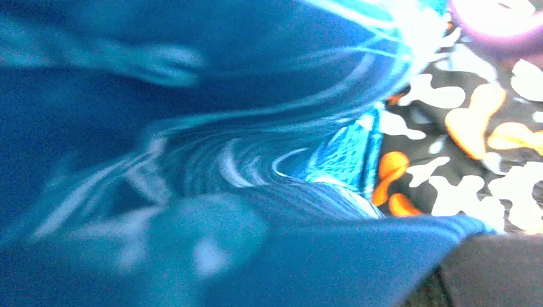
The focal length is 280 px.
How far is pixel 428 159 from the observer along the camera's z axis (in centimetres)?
19.7

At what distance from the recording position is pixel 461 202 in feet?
0.593

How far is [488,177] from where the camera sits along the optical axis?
0.175 metres

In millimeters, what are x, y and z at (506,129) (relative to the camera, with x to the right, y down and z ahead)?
(143, -16, 168)

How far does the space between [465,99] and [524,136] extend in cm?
3.9

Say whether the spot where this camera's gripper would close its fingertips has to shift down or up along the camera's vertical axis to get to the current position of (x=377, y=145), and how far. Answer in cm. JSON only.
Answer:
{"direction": "up", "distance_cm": 2.7}

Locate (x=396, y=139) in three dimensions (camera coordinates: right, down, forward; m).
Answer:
(0.096, -0.012, 0.216)

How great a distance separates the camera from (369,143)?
0.226m

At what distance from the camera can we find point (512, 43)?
182mm

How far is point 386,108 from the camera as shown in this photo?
0.225 m

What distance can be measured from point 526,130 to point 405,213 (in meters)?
0.091

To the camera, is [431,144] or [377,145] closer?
[431,144]

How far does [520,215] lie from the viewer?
6.46 inches

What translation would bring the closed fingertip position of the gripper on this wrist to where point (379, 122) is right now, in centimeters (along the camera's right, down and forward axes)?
(9.2, -4.6, 7.7)

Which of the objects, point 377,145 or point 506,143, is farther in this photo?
point 377,145

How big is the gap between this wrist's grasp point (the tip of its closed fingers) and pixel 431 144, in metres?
0.131

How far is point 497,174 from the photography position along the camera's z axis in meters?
0.172

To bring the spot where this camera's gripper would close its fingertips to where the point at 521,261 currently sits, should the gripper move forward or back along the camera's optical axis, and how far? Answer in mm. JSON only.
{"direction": "back", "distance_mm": 117}

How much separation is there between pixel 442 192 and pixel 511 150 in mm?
46

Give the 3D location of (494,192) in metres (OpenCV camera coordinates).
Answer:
(0.139, 0.023, 0.172)

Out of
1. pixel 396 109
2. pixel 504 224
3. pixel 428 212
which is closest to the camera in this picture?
pixel 504 224

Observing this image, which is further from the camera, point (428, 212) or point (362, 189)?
point (362, 189)

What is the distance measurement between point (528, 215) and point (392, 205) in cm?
7.9

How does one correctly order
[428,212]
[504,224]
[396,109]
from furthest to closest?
[396,109] > [428,212] > [504,224]

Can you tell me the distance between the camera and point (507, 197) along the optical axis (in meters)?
0.168

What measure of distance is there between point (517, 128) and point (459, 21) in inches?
3.39

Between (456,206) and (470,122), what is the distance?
2.18 inches
